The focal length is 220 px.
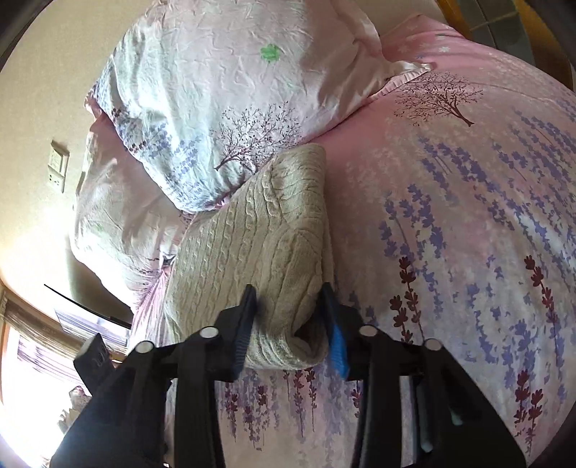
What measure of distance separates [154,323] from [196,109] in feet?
1.525

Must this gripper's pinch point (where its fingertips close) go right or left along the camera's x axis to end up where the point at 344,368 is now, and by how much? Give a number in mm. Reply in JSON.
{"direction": "right", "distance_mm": 20}

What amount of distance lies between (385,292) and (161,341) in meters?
0.398

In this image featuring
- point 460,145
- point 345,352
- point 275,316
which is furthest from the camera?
point 460,145

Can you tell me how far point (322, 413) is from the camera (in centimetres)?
11.1

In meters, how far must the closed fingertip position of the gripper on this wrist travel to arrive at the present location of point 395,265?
0.073

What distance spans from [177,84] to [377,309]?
33.4 cm

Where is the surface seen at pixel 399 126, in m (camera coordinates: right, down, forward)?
(0.113, -0.109, 0.184)

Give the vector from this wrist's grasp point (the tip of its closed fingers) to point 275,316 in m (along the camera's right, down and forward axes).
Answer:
(-0.007, 0.005, -0.024)

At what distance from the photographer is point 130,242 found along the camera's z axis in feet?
1.306

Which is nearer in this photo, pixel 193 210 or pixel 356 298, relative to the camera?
pixel 356 298

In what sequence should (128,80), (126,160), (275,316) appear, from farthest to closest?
(126,160) → (128,80) → (275,316)

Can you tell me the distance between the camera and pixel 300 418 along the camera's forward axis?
11.8 cm

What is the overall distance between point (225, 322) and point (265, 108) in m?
0.235

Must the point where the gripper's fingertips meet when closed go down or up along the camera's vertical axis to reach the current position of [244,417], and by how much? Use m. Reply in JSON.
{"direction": "down", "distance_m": 0.129}

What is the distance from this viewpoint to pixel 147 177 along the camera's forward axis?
1.170 ft

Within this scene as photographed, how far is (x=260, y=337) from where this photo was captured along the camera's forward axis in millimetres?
104

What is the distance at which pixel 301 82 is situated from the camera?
20.6cm

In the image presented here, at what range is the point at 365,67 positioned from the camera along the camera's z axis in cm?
21.5

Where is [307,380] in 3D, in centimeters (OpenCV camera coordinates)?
(1.4, 10.6, 13.5)

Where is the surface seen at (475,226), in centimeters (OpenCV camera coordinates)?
(11.8, -0.5, 10.3)

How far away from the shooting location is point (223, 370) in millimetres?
64

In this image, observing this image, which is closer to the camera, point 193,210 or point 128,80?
point 128,80

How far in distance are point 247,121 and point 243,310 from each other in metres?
0.231

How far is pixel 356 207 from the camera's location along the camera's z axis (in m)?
0.183

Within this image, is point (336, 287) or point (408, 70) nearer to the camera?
point (336, 287)

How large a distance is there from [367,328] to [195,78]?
0.306m
